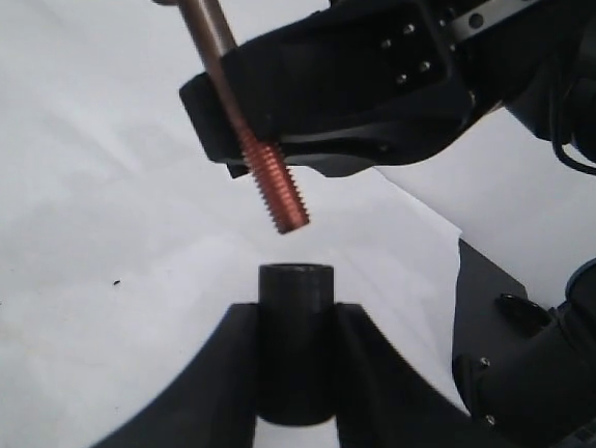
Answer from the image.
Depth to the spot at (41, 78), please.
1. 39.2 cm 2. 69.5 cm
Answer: 1
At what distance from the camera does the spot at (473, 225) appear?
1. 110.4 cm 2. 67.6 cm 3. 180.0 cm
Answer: 2
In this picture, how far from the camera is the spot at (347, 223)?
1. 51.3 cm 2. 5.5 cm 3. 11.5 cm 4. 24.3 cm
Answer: 1
